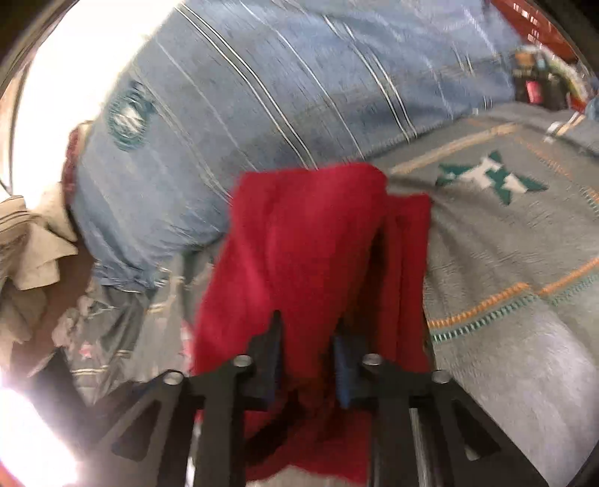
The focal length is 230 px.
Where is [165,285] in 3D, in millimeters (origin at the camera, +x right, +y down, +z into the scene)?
(-322, 66, 467)

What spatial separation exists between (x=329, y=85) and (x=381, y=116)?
0.082 meters

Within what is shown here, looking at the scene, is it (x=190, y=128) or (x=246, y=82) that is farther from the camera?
(x=190, y=128)

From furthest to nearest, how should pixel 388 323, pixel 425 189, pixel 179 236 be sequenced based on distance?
pixel 179 236 > pixel 425 189 > pixel 388 323

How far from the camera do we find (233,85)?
0.265m

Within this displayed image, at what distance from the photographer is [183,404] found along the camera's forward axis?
0.184ft

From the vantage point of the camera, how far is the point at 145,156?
349 millimetres

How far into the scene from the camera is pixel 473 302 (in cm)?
11.5

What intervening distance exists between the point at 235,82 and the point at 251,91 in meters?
0.032

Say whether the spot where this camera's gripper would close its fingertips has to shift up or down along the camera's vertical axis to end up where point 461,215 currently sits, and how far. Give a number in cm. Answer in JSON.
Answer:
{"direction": "up", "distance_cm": 6.8}

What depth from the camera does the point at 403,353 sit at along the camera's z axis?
0.116 meters

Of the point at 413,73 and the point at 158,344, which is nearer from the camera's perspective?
the point at 413,73

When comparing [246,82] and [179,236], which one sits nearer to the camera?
[246,82]

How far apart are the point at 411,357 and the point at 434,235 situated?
93mm

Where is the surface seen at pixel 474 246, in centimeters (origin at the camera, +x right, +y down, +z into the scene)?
(11.9, -0.8, 12.9)

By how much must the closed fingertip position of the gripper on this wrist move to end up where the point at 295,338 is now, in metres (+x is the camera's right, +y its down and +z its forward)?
(-0.004, -0.001, -0.034)

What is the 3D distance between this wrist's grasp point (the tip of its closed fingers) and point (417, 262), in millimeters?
85

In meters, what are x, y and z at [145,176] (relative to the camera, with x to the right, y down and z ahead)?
(-0.326, -0.167, 0.374)

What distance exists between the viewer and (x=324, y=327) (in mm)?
98

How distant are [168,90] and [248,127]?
18.2cm

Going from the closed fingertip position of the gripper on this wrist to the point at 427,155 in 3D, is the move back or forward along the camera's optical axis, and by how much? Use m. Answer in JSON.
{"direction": "forward", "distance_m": 0.084}

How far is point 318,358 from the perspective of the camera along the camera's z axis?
0.094 m

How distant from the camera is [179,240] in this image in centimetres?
45.3

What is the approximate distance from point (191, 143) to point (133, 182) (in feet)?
0.626

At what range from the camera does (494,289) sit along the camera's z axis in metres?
0.108

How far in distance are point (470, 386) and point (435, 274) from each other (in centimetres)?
8.0

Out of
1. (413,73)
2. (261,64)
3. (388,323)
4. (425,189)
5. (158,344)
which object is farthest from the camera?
(158,344)
